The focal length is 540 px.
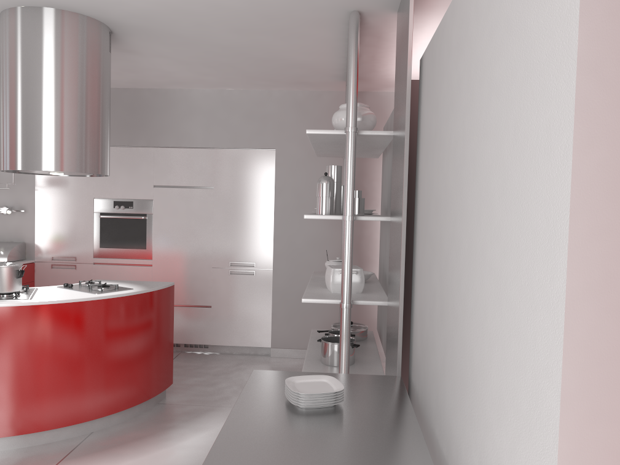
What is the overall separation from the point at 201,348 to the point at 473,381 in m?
4.36

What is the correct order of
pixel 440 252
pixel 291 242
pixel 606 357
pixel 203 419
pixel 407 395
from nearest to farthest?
pixel 606 357
pixel 440 252
pixel 407 395
pixel 203 419
pixel 291 242

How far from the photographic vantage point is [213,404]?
4036 mm

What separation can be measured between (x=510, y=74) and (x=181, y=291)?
4.62 meters

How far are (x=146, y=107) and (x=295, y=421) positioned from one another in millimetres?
4125

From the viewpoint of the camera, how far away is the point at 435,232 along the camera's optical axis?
207cm

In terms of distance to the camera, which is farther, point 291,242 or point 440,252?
point 291,242

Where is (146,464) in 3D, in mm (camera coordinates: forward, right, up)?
(3075, -924, -1312)

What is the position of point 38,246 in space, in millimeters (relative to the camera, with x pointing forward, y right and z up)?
(5448, -2718, -135)

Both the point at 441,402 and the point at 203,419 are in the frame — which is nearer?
the point at 441,402

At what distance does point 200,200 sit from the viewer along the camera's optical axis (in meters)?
5.34

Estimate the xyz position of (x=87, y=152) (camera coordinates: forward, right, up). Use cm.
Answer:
(334, -137, 49)

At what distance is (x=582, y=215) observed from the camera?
0.87 meters

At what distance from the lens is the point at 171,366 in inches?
163

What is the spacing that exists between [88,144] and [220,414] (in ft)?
6.65

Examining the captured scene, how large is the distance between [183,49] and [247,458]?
10.2ft

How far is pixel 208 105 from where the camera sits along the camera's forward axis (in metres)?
5.29

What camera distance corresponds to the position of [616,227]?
866mm

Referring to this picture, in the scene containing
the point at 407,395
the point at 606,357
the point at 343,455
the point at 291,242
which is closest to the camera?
the point at 606,357

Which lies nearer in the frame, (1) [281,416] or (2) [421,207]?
(1) [281,416]

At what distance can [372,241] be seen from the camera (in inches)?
207

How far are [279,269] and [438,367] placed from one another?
3.48m

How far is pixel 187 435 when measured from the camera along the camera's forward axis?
3.48m
